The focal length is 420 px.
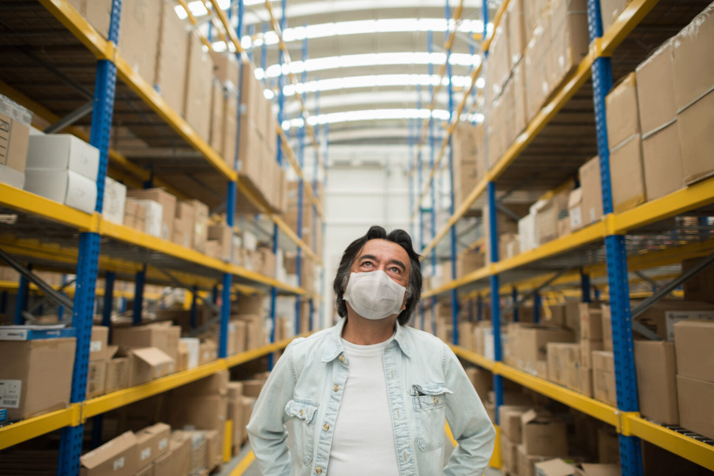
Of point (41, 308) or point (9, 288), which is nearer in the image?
point (9, 288)

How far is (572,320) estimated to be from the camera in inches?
137

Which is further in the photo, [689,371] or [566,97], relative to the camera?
[566,97]

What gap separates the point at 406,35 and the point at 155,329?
8942 millimetres

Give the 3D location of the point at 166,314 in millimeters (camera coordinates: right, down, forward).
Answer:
(-2266, 907, 4969)

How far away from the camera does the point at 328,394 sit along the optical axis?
1.48 meters

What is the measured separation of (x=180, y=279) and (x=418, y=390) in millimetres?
5915

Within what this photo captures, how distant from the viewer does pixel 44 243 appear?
10.9ft

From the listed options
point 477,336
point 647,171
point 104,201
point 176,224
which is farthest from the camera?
point 477,336

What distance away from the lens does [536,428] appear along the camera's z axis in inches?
128

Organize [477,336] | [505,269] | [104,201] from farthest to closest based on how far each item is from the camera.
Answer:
[477,336] → [505,269] → [104,201]

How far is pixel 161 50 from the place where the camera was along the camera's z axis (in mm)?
2836

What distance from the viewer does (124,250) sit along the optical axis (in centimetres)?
311

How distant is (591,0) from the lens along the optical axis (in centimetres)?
232

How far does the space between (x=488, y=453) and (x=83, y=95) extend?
10.4 feet

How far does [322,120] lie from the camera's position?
42.8ft

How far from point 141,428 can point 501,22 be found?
5.23 metres

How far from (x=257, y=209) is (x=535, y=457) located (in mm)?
4223

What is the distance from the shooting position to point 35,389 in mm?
1838

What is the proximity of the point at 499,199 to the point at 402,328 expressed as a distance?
12.1 feet

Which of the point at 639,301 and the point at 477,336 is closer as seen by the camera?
the point at 639,301

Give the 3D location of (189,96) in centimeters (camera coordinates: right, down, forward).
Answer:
(-130, -110, 324)

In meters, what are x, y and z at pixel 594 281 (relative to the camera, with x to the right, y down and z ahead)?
(3.89, 0.72, 6.85)
